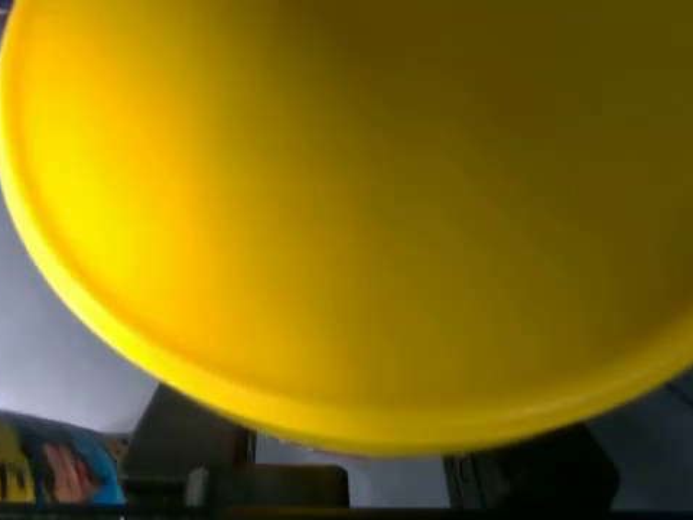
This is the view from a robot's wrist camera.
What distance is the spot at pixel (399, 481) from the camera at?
Estimated at 0.243 meters.
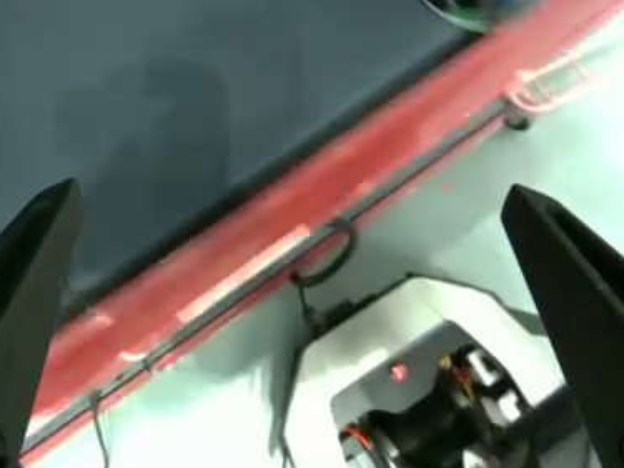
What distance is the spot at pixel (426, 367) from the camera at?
Estimated at 0.959 meters.
